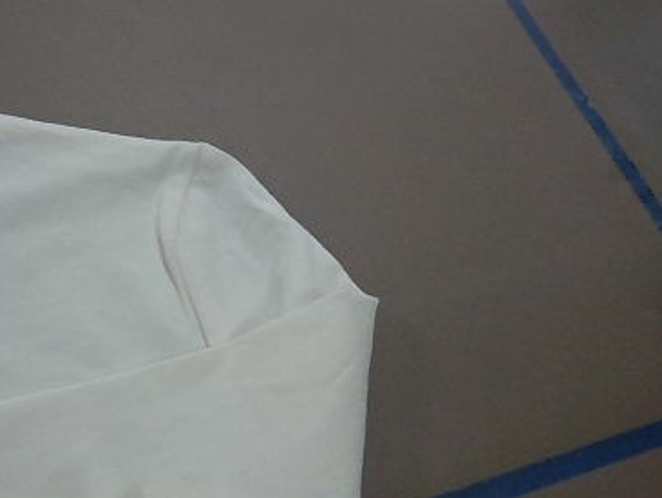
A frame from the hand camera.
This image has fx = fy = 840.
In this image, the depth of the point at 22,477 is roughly 28.5 cm.
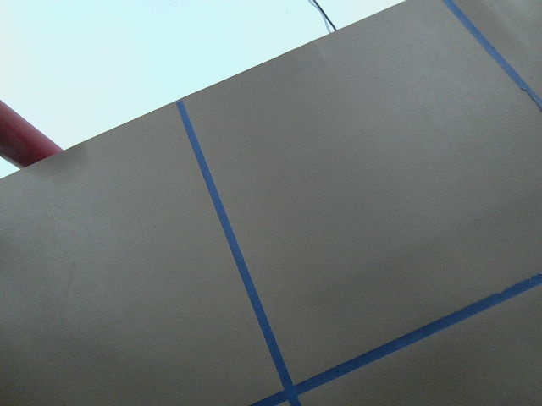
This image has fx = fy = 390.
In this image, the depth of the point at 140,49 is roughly 75.3 cm.
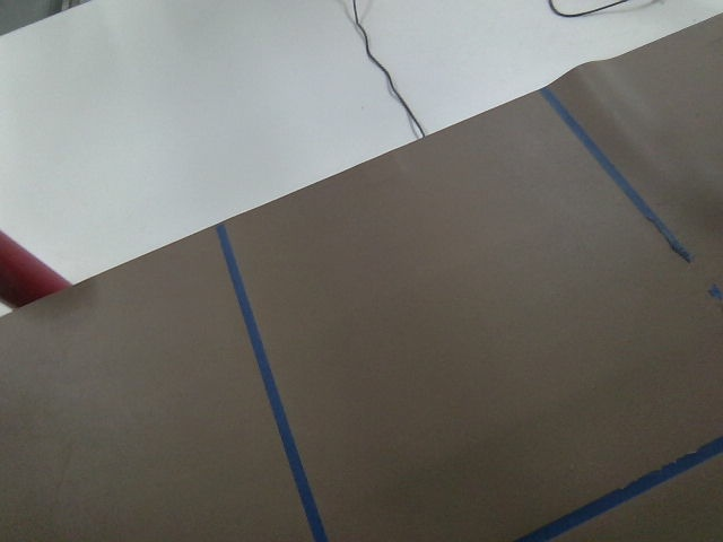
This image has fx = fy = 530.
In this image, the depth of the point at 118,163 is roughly 80.0 cm.
